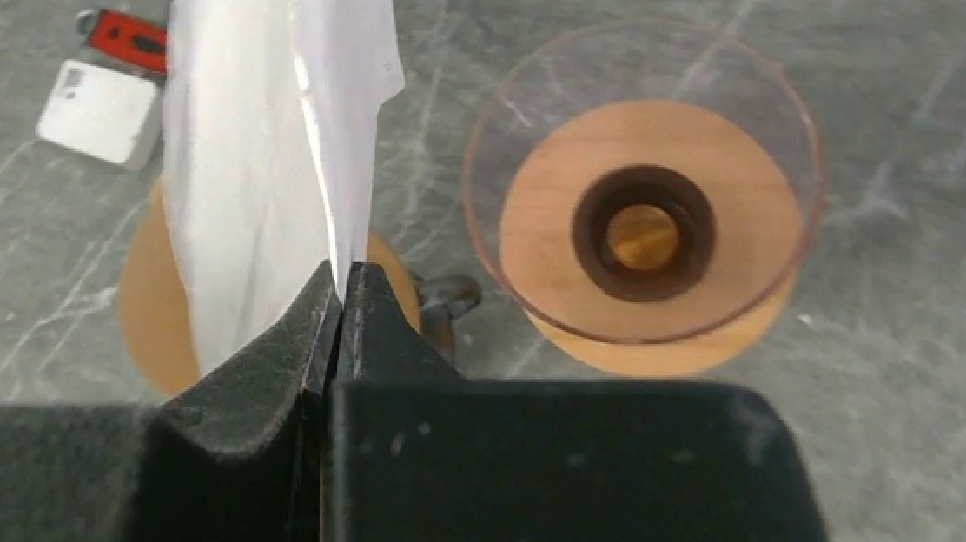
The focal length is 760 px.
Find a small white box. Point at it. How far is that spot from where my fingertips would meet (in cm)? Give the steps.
Where the fingertips would meet: pixel (352, 275), depth ≈ 14.9 cm
Small white box: pixel (99, 118), depth ≈ 59.9 cm
Forward = object depth - fingertip depth = 59.9 - 14.9 = 45.0 cm
Right of the fingertips ≈ -21.9 cm
Down from the fingertips ≈ -6.8 cm
Straight-line distance = √(forward² + right² + down²) = √(45.0² + (-21.9)² + (-6.8)²) = 50.5 cm
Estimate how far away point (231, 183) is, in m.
0.126
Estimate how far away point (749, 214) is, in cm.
30.7
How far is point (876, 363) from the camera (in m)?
0.398
